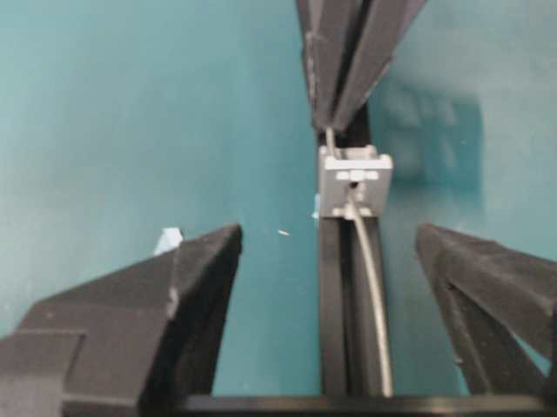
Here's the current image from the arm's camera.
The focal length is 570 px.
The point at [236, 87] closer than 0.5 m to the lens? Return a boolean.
true
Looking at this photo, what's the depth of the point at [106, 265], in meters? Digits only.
0.225
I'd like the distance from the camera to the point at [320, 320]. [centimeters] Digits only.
16.9
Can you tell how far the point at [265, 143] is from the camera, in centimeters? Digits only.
25.6
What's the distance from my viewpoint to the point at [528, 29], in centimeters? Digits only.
29.2
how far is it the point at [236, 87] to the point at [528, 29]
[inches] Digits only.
6.1
